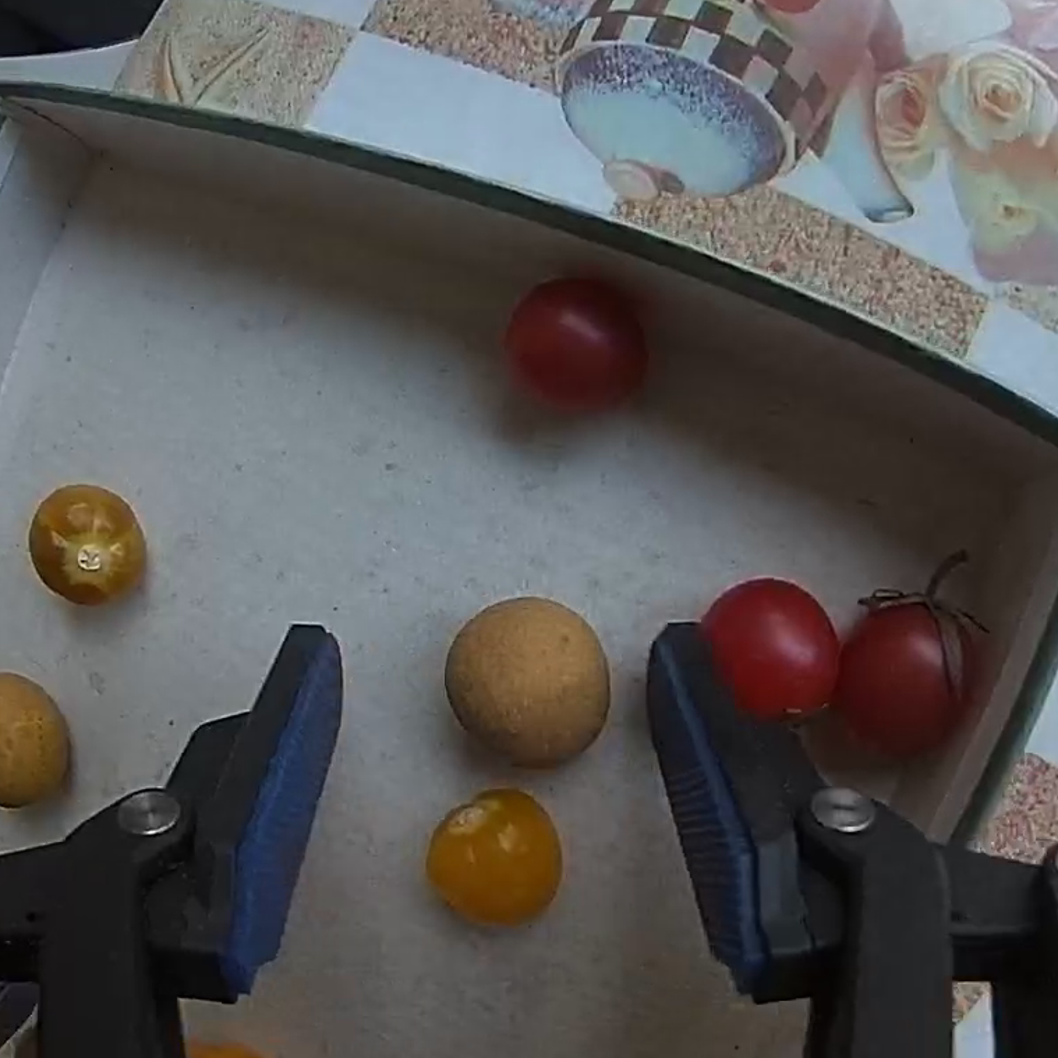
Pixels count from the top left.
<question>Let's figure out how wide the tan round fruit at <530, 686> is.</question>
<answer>0.024 m</answer>
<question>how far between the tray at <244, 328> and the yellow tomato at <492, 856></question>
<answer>0.105 m</answer>
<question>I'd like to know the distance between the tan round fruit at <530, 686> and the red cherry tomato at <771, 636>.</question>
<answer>0.035 m</answer>
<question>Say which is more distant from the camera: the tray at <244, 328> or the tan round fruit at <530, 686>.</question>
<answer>The tray</answer>
